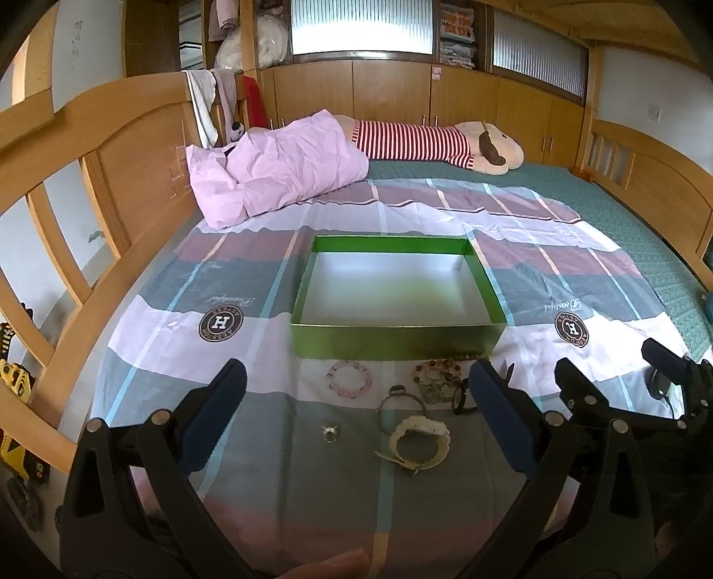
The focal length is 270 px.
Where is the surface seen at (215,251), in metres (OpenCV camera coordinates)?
(-0.324, -0.071, 0.570)

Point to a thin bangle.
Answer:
[400,403]

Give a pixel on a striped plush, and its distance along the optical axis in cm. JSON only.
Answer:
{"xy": [428, 143], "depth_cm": 104.1}

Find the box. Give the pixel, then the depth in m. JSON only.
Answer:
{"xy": [397, 341], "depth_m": 0.329}

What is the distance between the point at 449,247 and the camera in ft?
1.54

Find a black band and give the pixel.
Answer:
[459, 399]

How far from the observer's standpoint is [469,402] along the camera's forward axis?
30.1 cm

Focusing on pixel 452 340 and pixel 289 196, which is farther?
pixel 289 196

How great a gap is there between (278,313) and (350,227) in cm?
29.3

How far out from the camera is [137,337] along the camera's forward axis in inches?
14.53

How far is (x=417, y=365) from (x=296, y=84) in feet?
4.35

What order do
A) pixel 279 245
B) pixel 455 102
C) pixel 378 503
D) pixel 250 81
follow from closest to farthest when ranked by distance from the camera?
pixel 378 503, pixel 279 245, pixel 250 81, pixel 455 102

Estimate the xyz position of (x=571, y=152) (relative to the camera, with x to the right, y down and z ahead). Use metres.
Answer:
(1.371, -0.827, 1.186)

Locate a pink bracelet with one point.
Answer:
(350, 377)

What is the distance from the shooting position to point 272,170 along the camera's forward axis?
68.6cm

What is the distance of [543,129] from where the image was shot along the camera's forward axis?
3.702 feet

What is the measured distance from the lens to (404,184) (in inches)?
32.61

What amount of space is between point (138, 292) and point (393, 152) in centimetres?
104.3

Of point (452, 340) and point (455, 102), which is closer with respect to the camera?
point (452, 340)

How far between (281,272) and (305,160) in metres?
0.39

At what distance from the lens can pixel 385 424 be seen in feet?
0.95

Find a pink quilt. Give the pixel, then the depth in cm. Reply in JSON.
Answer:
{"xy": [276, 169], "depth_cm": 68.6}

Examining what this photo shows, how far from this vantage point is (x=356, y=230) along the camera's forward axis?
0.62 meters
